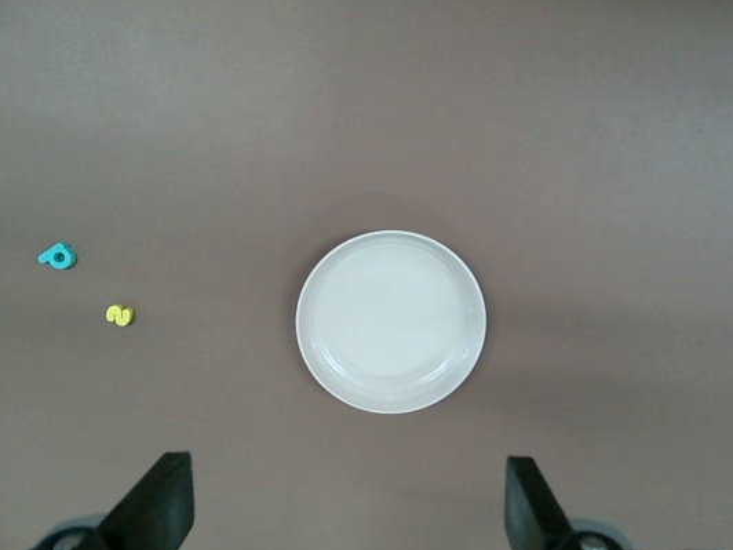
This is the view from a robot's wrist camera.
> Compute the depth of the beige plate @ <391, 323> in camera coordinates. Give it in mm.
575 millimetres
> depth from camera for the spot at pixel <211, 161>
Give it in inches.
22 inches
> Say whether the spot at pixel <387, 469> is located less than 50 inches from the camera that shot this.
yes
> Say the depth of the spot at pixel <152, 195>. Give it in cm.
56 centimetres
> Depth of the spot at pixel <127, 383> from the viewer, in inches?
24 inches
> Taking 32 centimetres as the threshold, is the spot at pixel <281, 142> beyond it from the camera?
yes
